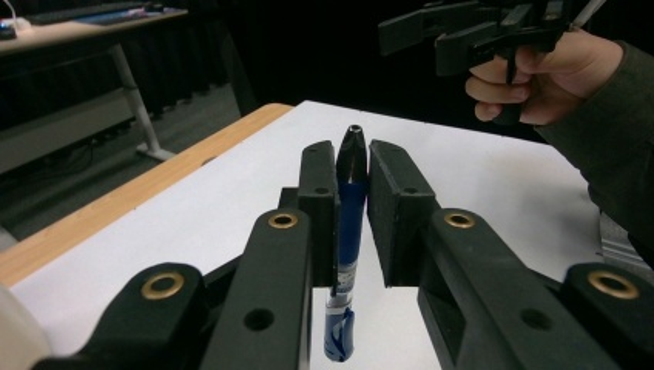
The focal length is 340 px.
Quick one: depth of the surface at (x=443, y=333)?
Roughly 7.2 centimetres.
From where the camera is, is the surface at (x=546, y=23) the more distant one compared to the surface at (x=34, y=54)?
No.
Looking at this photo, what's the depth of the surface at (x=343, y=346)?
Roughly 15.5 centimetres.
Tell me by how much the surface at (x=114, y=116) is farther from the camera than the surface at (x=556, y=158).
Roughly 125.8 centimetres.
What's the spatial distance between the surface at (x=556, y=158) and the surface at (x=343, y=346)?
Roughly 46.2 centimetres.
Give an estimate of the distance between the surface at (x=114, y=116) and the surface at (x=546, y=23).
Roughly 198.4 centimetres.
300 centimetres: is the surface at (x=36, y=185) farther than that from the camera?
No.
